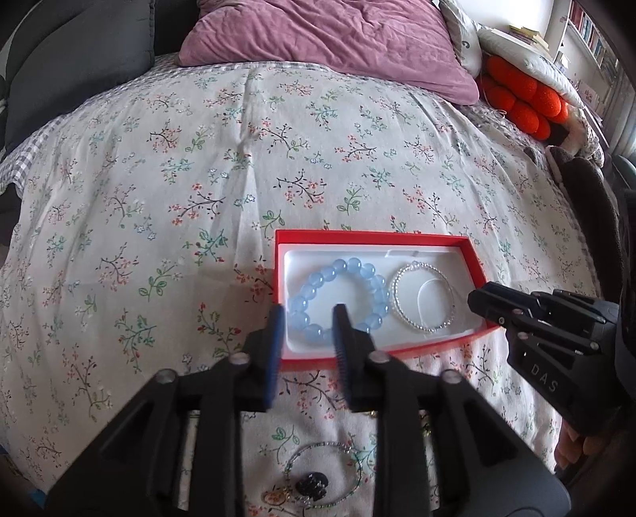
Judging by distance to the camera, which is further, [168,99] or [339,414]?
[168,99]

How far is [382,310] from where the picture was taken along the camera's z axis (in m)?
0.17

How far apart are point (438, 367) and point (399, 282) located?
93 mm

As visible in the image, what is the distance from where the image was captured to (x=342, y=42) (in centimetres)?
39.9

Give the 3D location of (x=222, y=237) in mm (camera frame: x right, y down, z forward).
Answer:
(-90, -19, 217)

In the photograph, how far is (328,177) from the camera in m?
0.27

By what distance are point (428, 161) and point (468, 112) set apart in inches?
16.46

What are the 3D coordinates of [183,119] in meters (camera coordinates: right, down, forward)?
(-0.187, -0.195, 0.266)

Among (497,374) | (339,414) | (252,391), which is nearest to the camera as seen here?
(252,391)

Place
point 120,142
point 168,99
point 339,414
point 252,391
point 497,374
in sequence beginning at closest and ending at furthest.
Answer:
point 252,391, point 339,414, point 497,374, point 120,142, point 168,99

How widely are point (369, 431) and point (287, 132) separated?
33.9 centimetres

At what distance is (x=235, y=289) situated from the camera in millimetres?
194

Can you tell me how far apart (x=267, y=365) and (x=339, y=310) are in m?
0.05

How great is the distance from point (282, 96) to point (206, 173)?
17.2 cm

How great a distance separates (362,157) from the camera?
0.986 feet

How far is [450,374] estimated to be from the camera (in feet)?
0.22

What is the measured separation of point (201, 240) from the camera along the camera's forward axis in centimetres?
21.0

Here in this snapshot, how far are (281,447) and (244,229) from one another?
7.57 inches

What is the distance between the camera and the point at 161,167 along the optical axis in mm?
243

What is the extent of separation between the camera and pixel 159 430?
43 mm

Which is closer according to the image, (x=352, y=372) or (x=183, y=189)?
(x=352, y=372)

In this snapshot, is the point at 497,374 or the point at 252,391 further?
the point at 497,374

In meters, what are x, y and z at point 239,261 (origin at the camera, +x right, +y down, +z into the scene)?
(-0.069, 0.003, 0.209)
